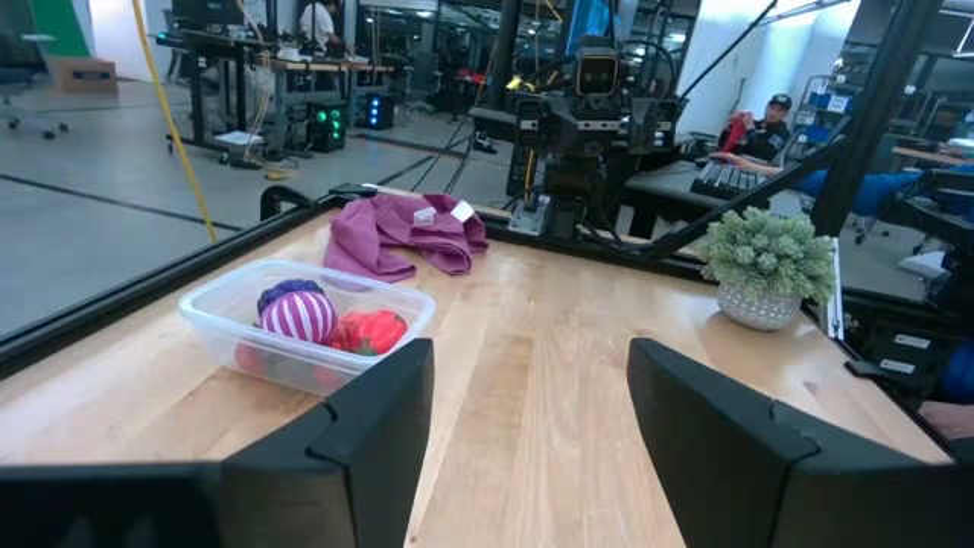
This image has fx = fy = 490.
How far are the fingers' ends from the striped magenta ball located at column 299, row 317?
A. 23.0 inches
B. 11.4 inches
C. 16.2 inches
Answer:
B
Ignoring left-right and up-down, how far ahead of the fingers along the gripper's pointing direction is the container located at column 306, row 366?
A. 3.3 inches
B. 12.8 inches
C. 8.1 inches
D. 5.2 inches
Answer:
C
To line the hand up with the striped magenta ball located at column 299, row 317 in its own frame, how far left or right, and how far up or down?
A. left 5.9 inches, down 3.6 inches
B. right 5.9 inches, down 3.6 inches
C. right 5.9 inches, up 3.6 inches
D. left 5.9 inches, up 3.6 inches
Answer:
A
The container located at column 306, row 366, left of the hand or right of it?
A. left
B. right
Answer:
A
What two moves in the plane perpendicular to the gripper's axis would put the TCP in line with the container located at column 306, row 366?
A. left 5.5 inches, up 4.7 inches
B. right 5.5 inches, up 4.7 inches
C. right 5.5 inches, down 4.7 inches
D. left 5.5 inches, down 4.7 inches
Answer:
D
